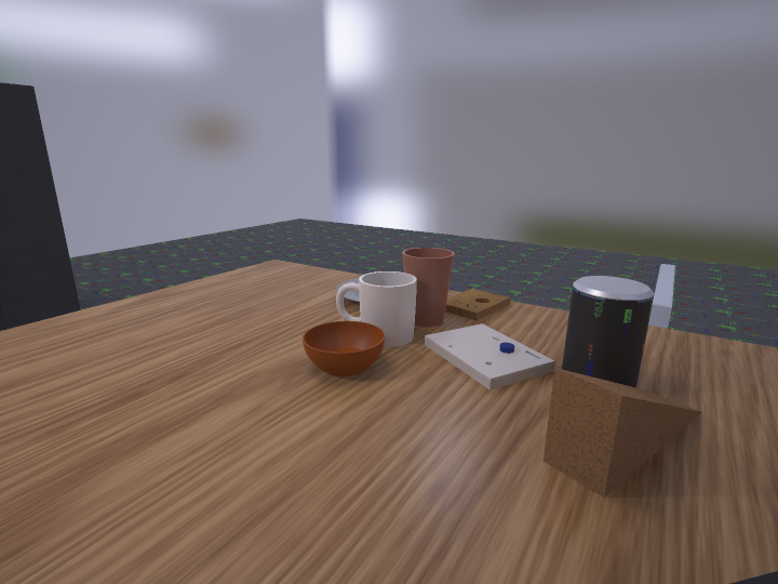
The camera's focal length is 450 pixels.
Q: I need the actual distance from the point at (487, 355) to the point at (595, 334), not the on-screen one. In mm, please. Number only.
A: 123
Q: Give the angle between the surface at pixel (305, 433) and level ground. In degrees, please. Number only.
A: 0
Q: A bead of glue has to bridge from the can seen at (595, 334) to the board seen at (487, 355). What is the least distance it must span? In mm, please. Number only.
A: 8
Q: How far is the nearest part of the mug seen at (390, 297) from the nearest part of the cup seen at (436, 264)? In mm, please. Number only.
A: 11
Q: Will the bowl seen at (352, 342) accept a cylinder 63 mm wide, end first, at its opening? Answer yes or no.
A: Yes
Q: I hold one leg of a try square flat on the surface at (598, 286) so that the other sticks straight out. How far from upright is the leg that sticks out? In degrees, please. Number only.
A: 2
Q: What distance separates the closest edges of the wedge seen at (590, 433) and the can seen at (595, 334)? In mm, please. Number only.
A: 5
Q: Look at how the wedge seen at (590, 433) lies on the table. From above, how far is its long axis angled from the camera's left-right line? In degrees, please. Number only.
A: 38
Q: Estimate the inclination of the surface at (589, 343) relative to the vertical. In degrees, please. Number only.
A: 0
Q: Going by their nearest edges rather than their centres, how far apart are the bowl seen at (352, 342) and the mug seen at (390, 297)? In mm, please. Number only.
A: 16
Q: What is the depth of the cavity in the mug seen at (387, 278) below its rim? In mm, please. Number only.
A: 77
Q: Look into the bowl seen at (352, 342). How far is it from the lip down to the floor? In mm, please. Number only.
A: 30
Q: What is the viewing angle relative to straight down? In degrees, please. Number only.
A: 73
